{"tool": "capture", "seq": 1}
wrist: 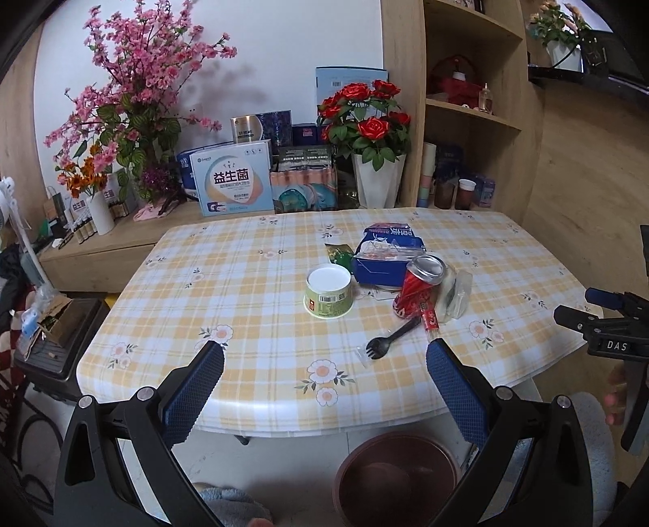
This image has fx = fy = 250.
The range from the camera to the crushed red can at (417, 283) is 32 centimeters.
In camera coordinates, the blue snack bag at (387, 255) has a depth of 44 centimeters.
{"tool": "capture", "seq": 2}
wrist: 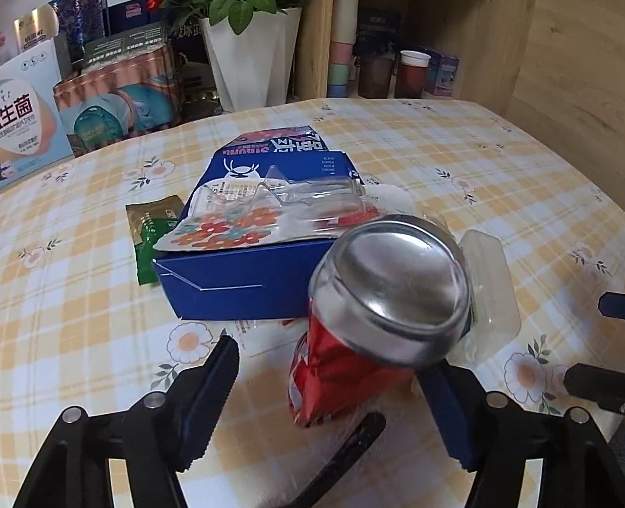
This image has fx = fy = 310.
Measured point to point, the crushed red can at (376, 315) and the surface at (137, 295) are 19 centimeters apart.
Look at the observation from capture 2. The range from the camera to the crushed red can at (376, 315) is 9 centimeters.
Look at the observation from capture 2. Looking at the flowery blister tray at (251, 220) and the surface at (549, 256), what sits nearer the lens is the flowery blister tray at (251, 220).
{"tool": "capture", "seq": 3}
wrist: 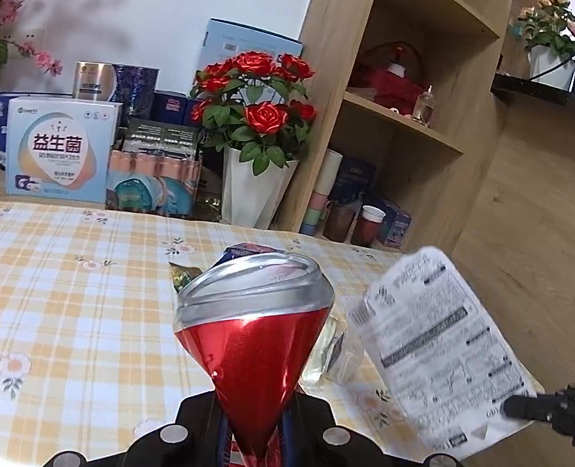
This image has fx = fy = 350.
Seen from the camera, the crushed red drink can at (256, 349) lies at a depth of 9 centimeters.
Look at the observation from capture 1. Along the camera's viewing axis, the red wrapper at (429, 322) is 35 centimeters out.
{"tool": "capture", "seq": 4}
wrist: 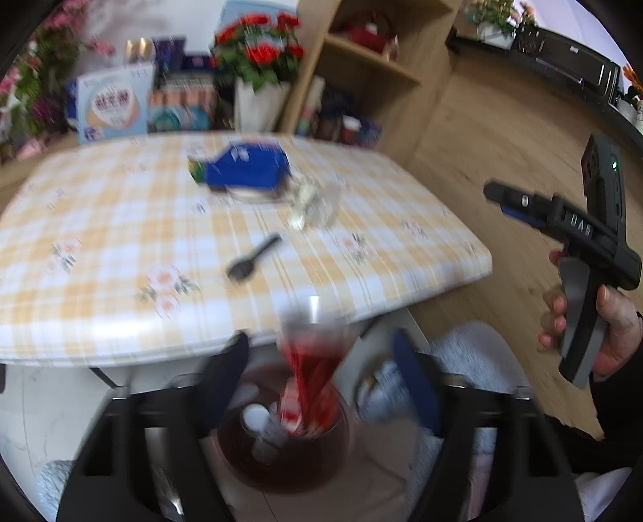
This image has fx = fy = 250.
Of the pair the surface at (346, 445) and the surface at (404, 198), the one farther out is the surface at (404, 198).
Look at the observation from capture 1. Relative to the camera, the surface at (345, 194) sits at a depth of 90 centimeters.
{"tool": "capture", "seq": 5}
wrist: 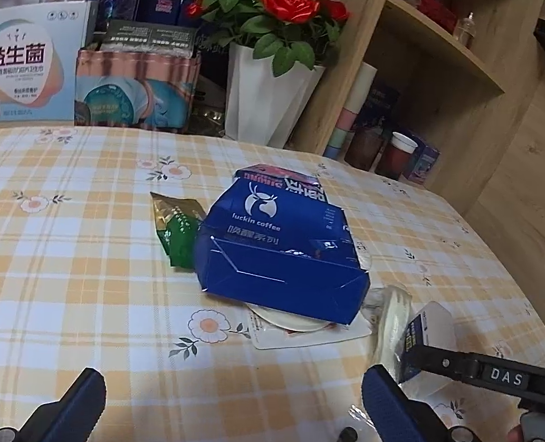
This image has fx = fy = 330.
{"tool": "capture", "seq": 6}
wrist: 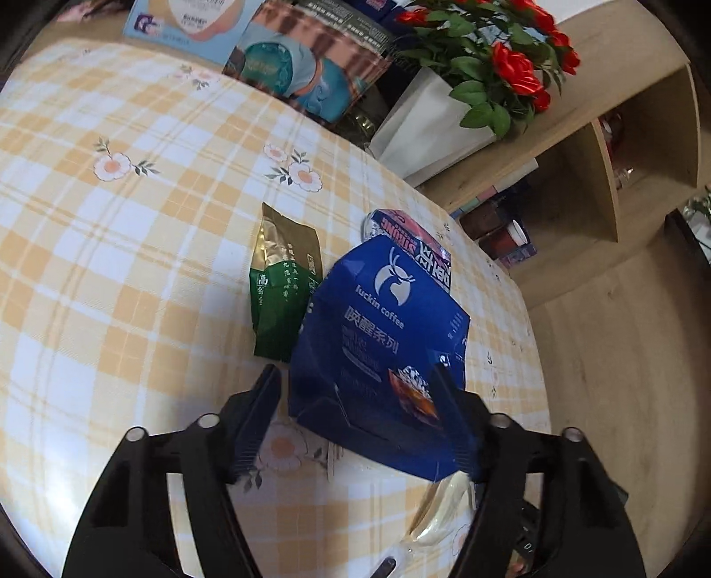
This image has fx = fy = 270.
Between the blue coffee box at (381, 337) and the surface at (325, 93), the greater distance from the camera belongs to the surface at (325, 93).
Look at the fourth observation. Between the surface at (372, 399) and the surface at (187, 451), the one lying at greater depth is the surface at (372, 399).
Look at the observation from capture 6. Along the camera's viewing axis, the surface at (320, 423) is 12 centimeters out.
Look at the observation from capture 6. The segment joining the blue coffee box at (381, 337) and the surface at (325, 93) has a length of 32 centimeters.
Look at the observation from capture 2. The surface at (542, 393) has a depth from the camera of 16 centimeters.
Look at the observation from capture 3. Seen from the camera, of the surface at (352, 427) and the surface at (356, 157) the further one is the surface at (356, 157).
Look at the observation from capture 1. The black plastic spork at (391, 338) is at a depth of 34 centimeters.
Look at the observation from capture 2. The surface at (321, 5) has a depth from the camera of 37 centimeters.
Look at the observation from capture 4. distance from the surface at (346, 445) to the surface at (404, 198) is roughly 59 centimeters
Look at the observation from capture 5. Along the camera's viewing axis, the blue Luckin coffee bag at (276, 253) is 21 centimeters out.
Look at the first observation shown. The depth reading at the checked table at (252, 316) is 40 centimeters.
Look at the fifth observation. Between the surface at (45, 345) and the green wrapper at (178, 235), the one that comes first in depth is the surface at (45, 345).
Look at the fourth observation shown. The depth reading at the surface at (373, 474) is 53 centimeters.
